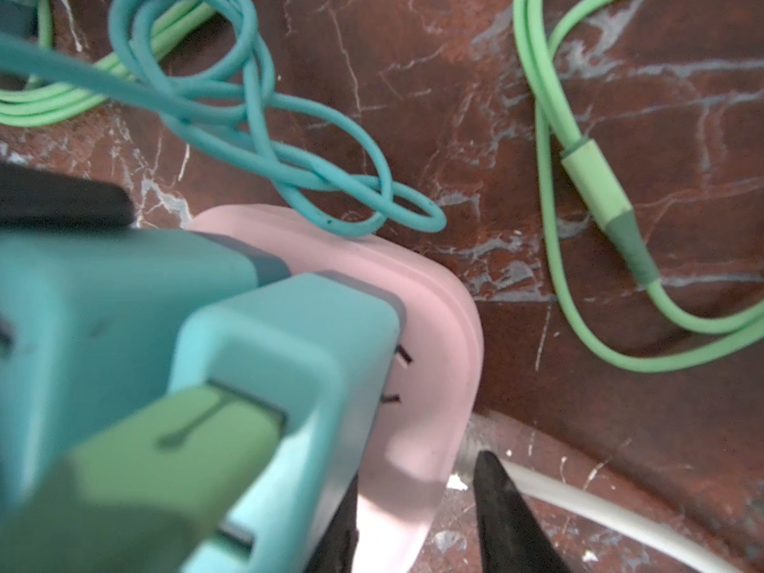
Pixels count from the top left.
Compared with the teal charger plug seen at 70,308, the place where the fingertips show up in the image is lower.
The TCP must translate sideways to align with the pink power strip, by 3 mm right.
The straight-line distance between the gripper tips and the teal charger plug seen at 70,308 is 81 mm.
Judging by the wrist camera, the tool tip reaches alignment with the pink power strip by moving up.
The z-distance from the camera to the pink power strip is 88 mm.
